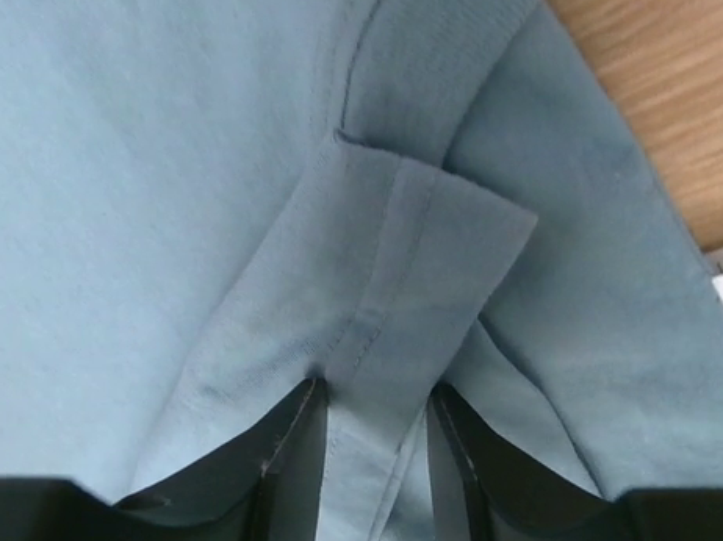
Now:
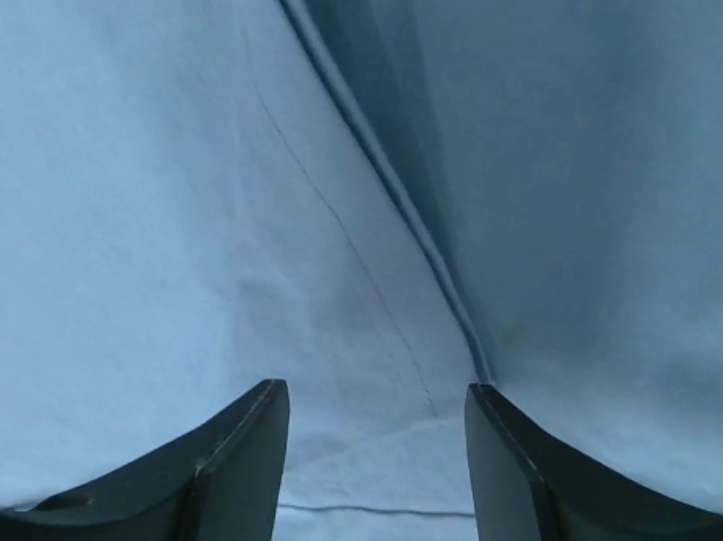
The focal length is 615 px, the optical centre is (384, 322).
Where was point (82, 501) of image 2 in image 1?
on the gripper
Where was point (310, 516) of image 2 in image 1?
out of view
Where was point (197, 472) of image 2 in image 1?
on the gripper
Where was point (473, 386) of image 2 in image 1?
on the gripper
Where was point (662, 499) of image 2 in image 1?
on the gripper
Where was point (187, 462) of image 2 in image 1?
on the gripper
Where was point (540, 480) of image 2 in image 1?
on the gripper
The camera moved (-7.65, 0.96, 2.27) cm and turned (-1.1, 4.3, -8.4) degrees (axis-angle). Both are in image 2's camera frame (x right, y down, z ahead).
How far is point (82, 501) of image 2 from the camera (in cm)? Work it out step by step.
Same point in image 1: it moves with the camera, so can't triangulate
Depth by eye ≈ 7.4 cm
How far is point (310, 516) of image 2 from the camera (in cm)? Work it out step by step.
Same point in image 1: out of view, so can't triangulate
Depth by eye ≈ 22.3 cm
